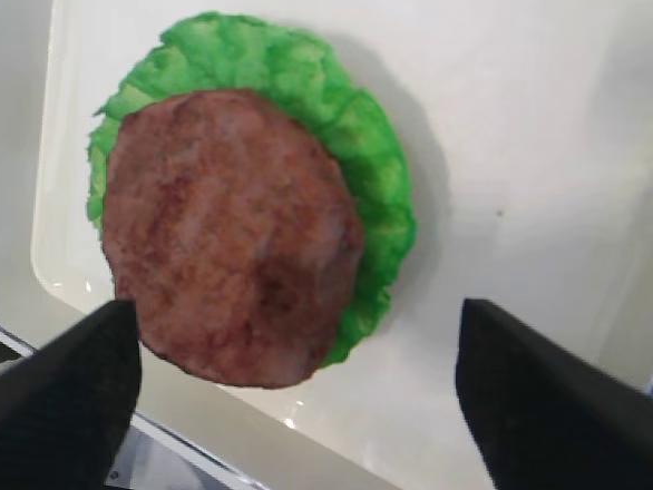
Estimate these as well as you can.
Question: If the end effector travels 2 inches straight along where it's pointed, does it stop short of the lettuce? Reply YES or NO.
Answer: YES

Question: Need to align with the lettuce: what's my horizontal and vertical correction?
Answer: left by 1 inch / up by 2 inches

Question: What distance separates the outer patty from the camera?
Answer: 6 inches

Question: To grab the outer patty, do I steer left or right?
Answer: left

